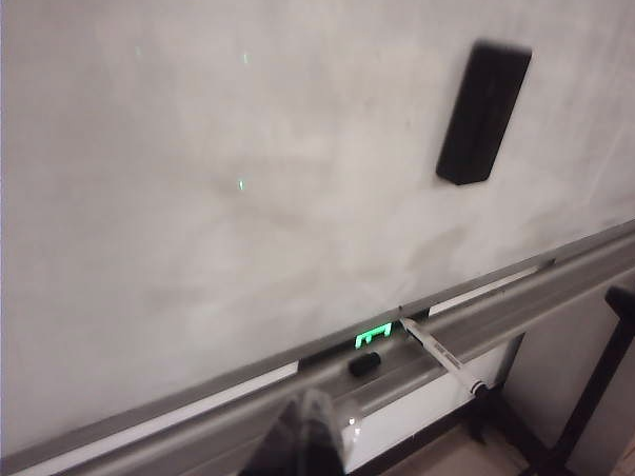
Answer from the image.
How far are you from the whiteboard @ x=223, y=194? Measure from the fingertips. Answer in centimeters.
~23.8 centimeters
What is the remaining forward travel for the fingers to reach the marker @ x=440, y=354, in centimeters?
~30.7 centimeters
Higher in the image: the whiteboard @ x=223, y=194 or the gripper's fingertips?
the whiteboard @ x=223, y=194
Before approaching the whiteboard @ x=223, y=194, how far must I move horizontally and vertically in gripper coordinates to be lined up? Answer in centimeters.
7.3 centimeters left; 5.6 centimeters down
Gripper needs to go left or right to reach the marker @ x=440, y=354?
right
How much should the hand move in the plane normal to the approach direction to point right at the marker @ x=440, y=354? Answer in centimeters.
10.5 centimeters right; 28.1 centimeters down
